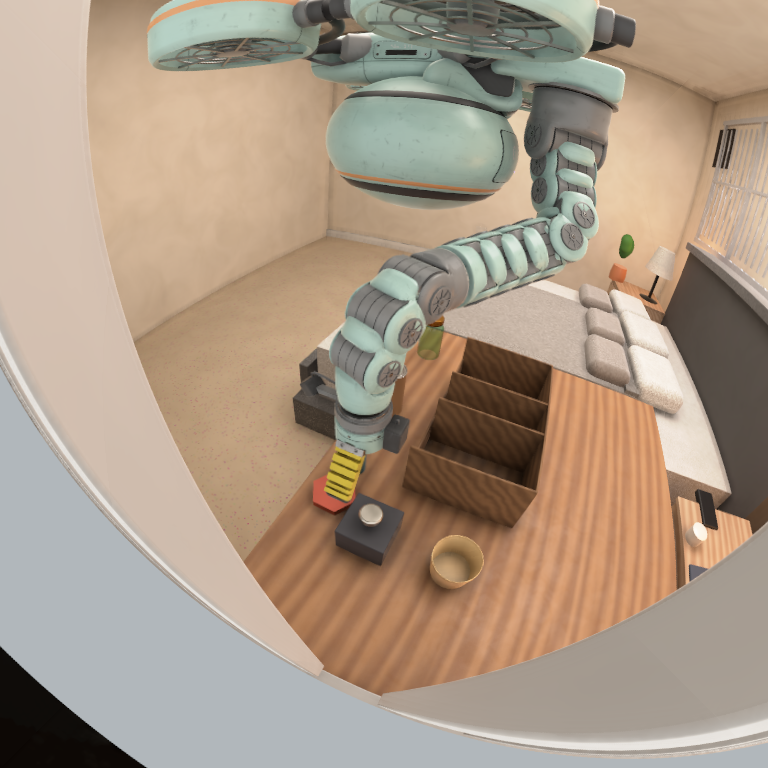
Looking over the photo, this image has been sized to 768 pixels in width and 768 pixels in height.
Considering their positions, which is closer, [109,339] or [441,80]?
[109,339]

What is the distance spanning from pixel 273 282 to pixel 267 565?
3046 millimetres

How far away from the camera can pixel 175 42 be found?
0.713ft

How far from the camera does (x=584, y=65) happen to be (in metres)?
0.302

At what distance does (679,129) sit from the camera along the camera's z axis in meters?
1.962

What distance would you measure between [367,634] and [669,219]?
412.1 cm

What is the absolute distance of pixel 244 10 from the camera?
0.690ft

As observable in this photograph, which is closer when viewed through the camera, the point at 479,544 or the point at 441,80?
the point at 441,80

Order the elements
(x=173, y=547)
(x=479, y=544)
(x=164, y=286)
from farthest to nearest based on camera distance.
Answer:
(x=164, y=286)
(x=479, y=544)
(x=173, y=547)

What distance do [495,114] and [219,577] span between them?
23.97 inches

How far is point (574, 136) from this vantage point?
0.397 m

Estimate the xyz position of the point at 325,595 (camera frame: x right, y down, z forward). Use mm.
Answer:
(-97, 351, 518)

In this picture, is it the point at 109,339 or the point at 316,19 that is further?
the point at 316,19

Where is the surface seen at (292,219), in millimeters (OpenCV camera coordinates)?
(-1024, -1841, 3638)

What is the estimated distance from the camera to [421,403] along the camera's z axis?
90.1 cm

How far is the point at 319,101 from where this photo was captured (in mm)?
3096

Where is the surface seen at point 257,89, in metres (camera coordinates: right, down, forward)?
(-1.139, -2.651, 2.318)

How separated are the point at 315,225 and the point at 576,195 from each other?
4.179m

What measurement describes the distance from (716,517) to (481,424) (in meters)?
1.135

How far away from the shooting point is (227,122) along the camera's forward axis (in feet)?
7.397

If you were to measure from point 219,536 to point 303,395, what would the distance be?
1717mm

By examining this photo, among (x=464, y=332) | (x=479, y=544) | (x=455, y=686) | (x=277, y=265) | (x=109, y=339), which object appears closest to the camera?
(x=109, y=339)

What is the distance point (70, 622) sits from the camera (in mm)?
15
